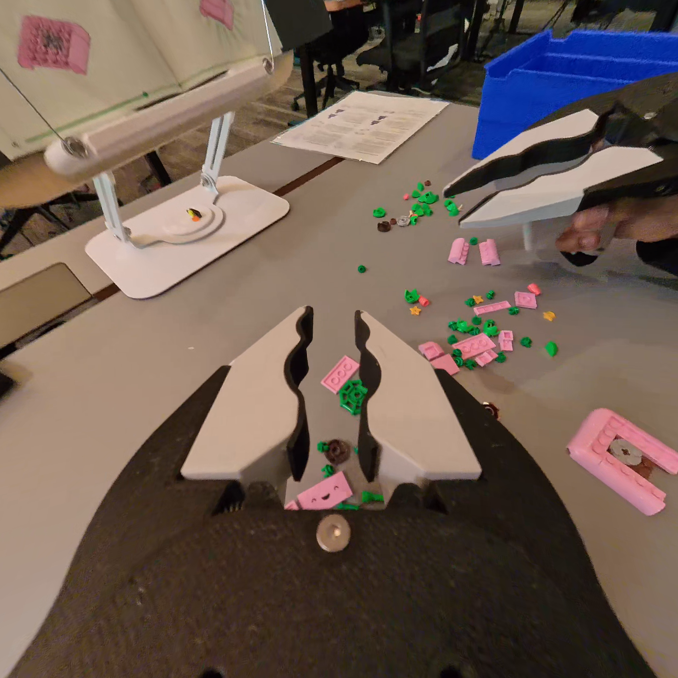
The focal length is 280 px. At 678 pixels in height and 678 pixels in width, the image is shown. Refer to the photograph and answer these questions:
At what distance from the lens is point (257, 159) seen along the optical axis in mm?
478

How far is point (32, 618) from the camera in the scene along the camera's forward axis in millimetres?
157

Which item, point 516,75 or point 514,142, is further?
point 516,75

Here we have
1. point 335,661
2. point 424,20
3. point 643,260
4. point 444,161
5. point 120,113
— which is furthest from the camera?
point 424,20

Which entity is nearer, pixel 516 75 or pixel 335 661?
pixel 335 661

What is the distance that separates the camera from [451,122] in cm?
50.7

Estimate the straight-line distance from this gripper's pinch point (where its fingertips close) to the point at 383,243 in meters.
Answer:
0.205

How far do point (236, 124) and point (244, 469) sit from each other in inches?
126.51

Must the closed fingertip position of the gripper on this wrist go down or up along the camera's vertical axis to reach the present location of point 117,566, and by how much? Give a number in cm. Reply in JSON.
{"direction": "down", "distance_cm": 5.4}

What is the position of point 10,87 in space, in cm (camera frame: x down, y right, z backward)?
(-14.7, -19.2, -16.6)

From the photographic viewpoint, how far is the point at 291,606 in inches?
1.66

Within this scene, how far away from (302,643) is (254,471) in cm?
3.1

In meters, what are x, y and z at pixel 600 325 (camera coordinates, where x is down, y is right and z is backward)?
(-0.012, 0.224, -0.243)

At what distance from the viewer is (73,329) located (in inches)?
11.06

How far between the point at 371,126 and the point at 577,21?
149.2cm

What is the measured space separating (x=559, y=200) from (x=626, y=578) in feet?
0.692

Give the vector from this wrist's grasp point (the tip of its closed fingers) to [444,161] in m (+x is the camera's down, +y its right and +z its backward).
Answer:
(-0.252, 0.158, -0.275)

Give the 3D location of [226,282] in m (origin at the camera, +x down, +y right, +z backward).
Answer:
(-0.061, -0.121, -0.307)

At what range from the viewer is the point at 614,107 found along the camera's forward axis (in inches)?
7.28

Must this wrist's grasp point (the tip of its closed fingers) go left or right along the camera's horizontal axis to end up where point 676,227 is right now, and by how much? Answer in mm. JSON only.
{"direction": "right", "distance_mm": 239}

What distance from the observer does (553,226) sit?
0.197m

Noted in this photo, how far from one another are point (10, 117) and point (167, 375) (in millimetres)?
185

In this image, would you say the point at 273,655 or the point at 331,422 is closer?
the point at 273,655

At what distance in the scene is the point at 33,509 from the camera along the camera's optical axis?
7.44 inches

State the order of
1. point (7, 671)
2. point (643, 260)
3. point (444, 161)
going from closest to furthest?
point (7, 671), point (643, 260), point (444, 161)

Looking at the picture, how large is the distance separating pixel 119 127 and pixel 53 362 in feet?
0.688

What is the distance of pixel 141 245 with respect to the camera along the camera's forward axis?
343 mm
